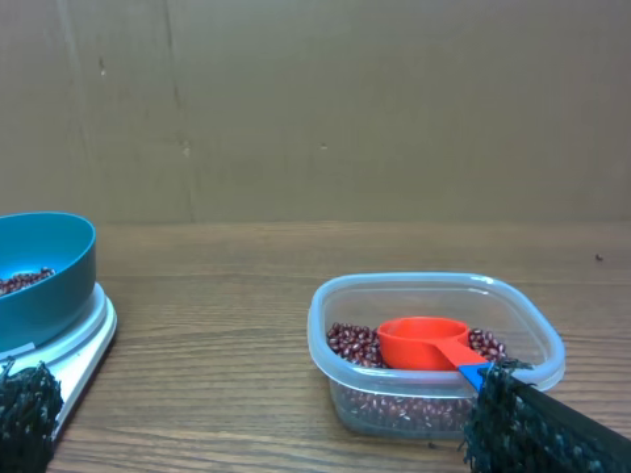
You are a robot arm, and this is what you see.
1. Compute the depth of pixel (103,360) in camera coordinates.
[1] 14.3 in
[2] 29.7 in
[1]
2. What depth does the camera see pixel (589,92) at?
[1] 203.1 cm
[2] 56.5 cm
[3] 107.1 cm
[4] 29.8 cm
[2]
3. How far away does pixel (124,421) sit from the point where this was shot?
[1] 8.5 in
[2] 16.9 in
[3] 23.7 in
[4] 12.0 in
[4]
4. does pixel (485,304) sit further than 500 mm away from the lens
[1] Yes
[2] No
[2]
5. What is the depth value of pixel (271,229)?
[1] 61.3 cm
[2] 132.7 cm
[1]
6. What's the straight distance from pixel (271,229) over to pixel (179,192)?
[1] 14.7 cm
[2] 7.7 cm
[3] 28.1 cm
[1]
